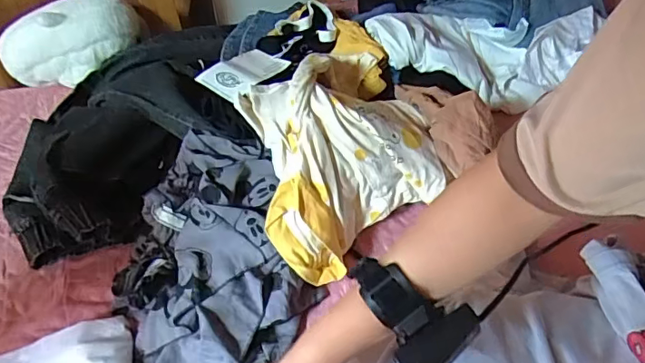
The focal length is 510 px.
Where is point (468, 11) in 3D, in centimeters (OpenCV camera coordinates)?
(27.1, -31.6, 92.4)

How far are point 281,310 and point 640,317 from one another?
0.352 m

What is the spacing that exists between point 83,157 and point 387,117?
42.0cm

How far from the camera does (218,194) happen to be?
0.618 m

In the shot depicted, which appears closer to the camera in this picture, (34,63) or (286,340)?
(286,340)

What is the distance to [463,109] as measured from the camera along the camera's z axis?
0.694 metres

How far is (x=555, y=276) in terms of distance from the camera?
2.069ft

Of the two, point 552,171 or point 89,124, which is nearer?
point 552,171

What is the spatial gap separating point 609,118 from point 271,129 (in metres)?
0.437

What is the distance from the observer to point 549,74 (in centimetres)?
88.8

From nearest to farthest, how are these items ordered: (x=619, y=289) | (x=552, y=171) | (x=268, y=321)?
(x=552, y=171), (x=619, y=289), (x=268, y=321)

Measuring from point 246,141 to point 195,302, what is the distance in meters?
0.223

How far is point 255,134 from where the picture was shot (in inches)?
26.86

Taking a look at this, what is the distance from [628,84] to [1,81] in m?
0.992

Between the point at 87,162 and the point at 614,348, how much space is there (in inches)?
25.49

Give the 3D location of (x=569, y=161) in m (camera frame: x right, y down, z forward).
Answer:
(0.157, -0.013, 0.320)

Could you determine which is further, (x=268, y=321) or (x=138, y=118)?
(x=138, y=118)

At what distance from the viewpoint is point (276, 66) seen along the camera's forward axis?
2.607ft

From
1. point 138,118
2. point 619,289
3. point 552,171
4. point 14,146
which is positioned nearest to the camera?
point 552,171

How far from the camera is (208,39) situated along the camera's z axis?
0.950m

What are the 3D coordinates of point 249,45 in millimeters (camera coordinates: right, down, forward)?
(-139, -259, 964)

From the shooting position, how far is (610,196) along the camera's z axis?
1.121ft

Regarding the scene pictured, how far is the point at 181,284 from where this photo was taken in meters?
0.605
